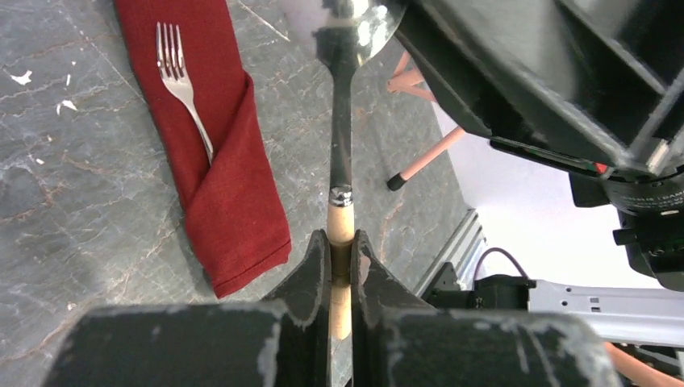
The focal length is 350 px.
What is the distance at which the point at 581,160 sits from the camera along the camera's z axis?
4.64 inches

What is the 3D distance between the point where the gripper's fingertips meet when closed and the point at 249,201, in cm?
16.2

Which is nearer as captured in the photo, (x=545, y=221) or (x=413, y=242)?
(x=413, y=242)

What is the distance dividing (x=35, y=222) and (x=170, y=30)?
0.165 metres

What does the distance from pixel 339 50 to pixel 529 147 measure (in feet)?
0.253

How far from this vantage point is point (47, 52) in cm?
22.3

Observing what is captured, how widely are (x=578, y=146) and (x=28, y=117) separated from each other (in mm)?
285

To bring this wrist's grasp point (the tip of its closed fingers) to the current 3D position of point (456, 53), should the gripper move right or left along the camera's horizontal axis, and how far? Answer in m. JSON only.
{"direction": "right", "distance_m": 0.034}

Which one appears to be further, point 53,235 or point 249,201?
point 249,201

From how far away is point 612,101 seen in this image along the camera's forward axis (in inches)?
4.19

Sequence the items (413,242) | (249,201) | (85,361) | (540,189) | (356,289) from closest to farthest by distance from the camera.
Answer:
(85,361) → (356,289) → (249,201) → (413,242) → (540,189)

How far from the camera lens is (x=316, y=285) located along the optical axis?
0.287 ft

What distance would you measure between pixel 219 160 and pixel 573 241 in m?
0.690

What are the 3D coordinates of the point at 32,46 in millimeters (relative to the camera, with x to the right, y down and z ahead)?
(-198, -93, 218)

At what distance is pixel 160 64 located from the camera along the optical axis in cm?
26.3

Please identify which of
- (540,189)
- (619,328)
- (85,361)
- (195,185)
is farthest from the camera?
(540,189)

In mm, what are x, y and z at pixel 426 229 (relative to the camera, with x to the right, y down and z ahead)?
(129, 57, 574)

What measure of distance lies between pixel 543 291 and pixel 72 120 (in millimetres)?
490

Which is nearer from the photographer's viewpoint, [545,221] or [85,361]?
[85,361]

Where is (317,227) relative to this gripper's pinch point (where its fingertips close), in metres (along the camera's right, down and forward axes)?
(-0.031, 0.018, 0.232)

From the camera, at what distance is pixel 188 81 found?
0.911 ft

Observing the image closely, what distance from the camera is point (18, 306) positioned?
0.629ft

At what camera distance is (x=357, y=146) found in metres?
0.469

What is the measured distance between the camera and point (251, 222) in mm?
286

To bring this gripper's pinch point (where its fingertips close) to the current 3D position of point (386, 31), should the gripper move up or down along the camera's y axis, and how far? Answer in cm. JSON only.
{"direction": "up", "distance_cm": 6.7}

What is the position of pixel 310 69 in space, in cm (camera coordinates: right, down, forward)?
(-4.4, -15.2, 42.2)

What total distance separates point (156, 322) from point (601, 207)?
76.6 cm
